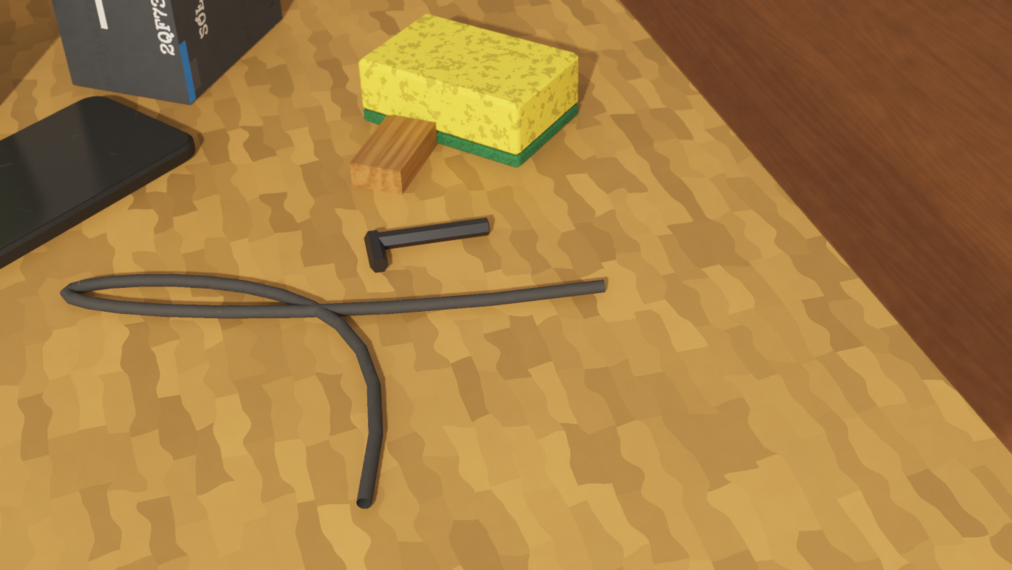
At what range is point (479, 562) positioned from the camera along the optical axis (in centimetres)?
41.1

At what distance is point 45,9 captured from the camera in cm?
72.8

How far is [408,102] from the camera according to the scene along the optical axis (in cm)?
60.2

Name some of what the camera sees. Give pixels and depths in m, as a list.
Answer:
- block (393, 154): 0.578 m
- hex key (419, 238): 0.541 m

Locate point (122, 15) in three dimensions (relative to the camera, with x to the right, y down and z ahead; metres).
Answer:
(-0.179, -0.126, 0.621)

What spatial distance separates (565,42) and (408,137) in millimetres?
134

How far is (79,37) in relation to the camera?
0.638m

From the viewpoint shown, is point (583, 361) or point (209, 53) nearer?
point (583, 361)

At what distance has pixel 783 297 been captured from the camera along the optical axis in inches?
20.16

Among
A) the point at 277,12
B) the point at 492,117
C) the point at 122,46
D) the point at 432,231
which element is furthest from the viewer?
the point at 277,12

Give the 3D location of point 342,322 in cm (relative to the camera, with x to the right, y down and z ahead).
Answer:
(-6.1, 1.4, 49.8)

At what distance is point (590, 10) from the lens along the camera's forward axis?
712 millimetres

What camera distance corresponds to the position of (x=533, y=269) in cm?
53.0

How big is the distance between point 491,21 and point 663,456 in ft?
1.086

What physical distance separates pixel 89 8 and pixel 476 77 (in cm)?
19.1

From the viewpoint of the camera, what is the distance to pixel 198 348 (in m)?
0.496

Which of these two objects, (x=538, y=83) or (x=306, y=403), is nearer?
(x=306, y=403)

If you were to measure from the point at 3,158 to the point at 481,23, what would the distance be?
25.2 centimetres
